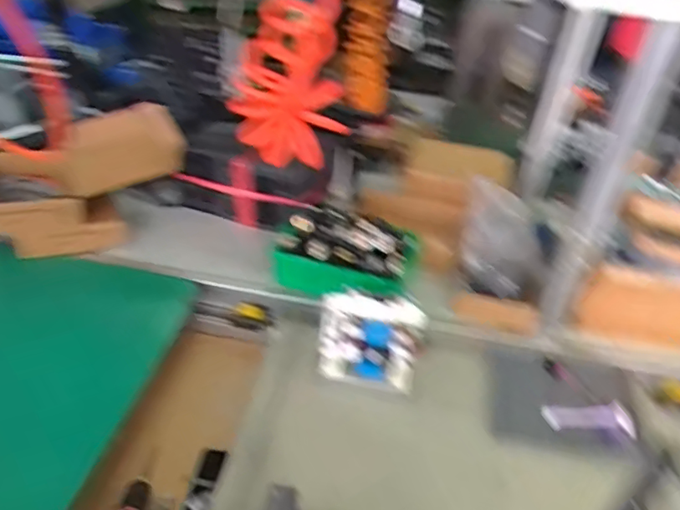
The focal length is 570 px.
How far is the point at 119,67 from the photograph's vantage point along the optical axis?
1.406 metres

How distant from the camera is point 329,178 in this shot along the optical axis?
41.32 inches

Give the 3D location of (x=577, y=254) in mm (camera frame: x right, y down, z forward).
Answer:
(367, -1, 888)

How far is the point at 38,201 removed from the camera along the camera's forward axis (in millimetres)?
922

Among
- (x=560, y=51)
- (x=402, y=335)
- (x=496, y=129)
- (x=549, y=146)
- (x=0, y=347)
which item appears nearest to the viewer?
(x=402, y=335)

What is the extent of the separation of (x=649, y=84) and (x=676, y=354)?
0.496 m

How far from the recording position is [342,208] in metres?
1.096

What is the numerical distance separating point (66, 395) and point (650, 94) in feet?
3.175

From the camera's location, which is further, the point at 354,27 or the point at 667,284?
the point at 354,27

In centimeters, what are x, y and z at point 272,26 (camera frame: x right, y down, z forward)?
(-7.5, -25.2, 63.3)

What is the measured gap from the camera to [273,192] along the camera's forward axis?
1.076 meters

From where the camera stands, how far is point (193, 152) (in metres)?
1.036

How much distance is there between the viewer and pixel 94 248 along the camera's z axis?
3.329ft

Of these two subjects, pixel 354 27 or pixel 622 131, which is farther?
pixel 354 27

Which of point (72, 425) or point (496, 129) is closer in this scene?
point (72, 425)

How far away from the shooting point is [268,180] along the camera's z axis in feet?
3.498

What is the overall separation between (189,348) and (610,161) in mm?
713

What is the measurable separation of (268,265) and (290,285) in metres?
0.061

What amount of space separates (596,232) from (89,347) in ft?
2.686

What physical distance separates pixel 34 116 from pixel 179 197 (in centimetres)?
35.9

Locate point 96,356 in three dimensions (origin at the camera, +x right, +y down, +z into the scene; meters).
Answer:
(-0.397, 0.166, 0.936)

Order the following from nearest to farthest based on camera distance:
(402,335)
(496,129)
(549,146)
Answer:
1. (402,335)
2. (549,146)
3. (496,129)

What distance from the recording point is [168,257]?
1018 millimetres
